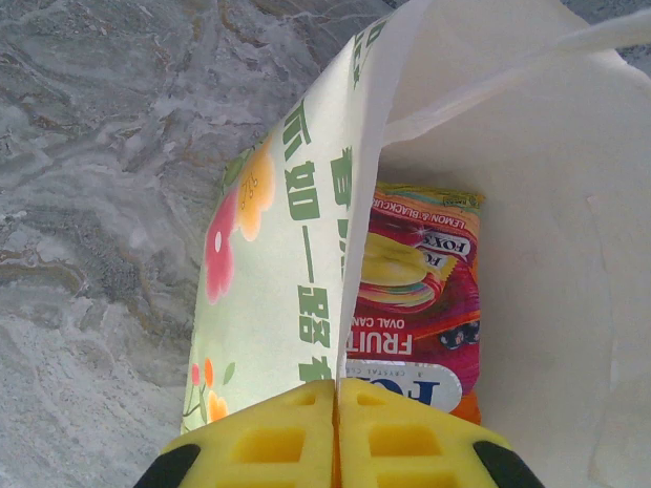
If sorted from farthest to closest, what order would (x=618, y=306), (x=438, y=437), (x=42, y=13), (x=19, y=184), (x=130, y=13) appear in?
(x=130, y=13) → (x=42, y=13) → (x=19, y=184) → (x=618, y=306) → (x=438, y=437)

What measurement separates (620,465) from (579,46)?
178 millimetres

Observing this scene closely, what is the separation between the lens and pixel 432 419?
0.227 feet

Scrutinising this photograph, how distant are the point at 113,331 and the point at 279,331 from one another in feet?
0.650

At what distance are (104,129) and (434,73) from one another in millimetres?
246

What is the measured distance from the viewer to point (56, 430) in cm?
26.2

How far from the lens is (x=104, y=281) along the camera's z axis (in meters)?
0.287

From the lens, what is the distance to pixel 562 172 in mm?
207

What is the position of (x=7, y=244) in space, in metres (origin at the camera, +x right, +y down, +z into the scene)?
(-0.206, 0.000, 0.265)

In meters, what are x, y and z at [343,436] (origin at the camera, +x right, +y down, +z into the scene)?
(0.003, 0.031, 0.065)

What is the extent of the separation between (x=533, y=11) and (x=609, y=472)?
196mm

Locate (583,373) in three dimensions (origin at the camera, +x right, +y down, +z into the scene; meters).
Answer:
(0.135, 0.068, 0.213)

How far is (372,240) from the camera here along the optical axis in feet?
0.747

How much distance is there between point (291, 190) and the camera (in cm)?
13.4

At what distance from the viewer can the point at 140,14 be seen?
32.5 cm

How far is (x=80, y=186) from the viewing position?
0.289 m

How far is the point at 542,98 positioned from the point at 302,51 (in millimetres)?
266

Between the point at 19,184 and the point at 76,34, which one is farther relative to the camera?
the point at 76,34

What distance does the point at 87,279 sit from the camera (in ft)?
0.926

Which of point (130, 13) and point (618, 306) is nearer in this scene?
point (618, 306)

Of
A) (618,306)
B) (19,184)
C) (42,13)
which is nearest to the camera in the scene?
(618,306)

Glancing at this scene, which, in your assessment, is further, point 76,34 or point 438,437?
point 76,34

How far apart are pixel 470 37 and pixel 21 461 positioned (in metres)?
0.335
